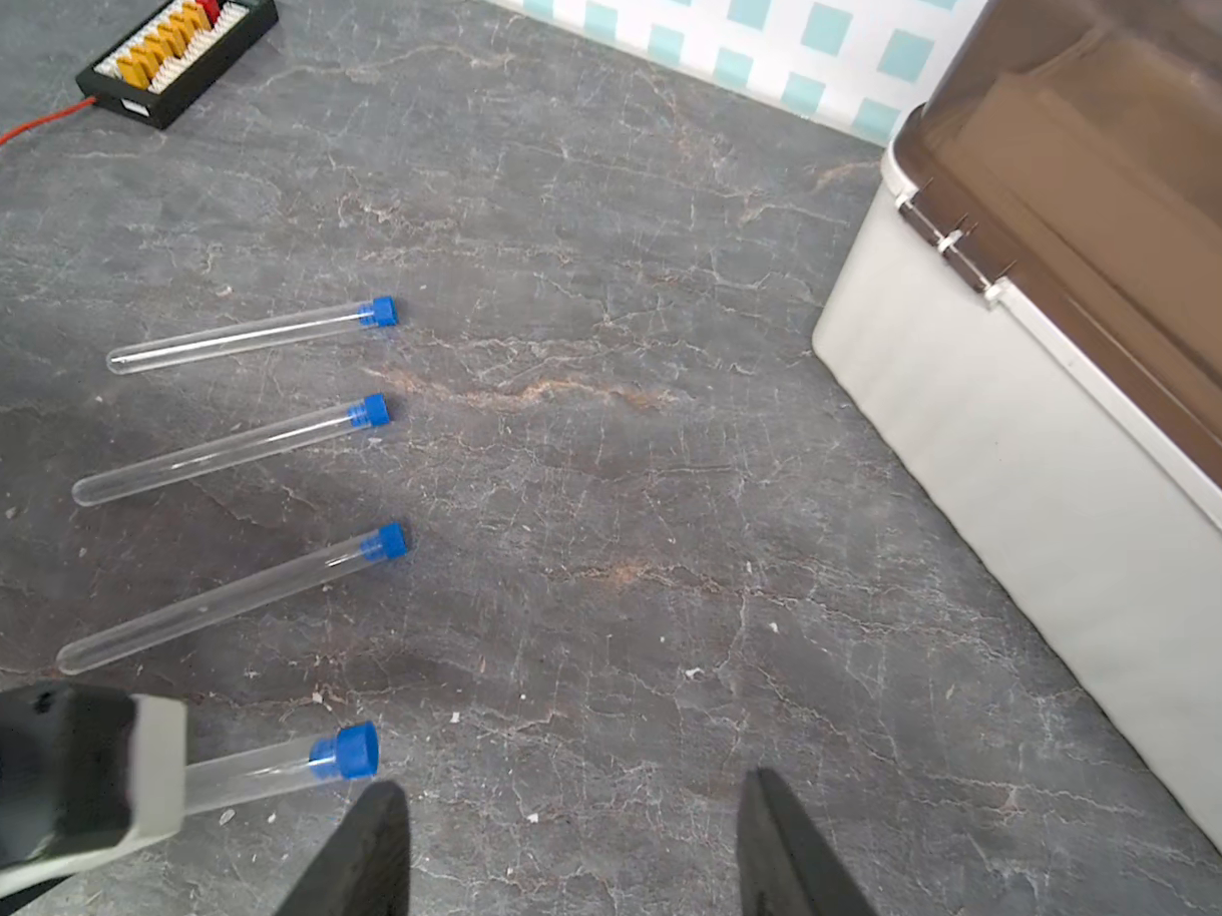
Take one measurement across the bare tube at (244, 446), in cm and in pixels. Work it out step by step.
True span ~ 16.6 cm
Opposite edges: (72, 495), (386, 407)
Span in the image = sqrt((386 - 72)**2 + (495 - 407)**2) = 326 px
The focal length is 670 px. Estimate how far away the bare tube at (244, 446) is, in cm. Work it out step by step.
Depth = focal length * true span / span in the image = 670 * 16.6 / 326 = 34.1 cm
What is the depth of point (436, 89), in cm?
52.1
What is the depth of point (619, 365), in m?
0.409
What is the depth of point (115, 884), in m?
0.277
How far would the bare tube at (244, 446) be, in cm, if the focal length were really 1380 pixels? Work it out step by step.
Depth = focal length * true span / span in the image = 1380 * 16.6 / 326 = 70.3 cm
